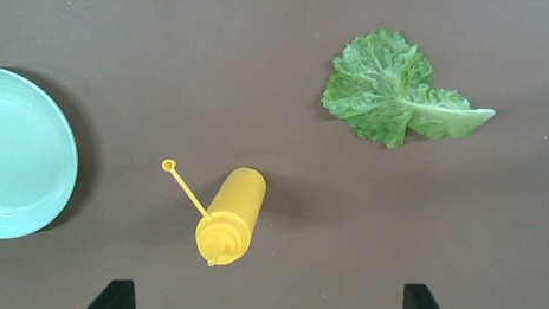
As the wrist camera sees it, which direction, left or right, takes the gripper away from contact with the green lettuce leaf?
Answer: left
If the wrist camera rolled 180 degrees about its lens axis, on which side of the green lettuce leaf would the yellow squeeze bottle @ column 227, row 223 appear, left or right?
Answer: right
